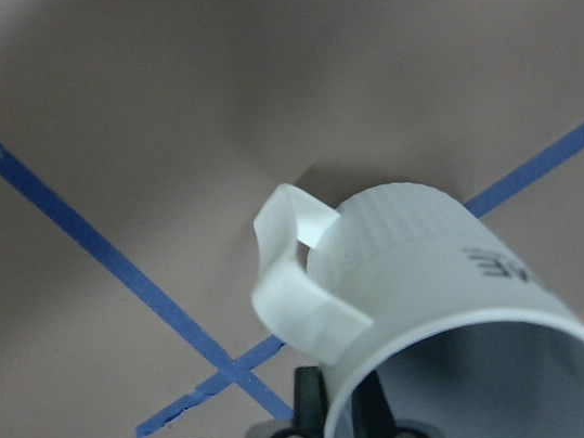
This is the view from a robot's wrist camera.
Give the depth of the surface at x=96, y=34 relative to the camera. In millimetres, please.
178 millimetres.

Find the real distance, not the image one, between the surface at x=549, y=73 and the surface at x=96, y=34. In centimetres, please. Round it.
17 centimetres.

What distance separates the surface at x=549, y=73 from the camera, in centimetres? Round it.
19 centimetres.

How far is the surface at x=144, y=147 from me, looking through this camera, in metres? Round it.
0.20 metres.

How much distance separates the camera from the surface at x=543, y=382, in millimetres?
160 millimetres.

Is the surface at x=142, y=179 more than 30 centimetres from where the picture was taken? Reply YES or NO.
NO.

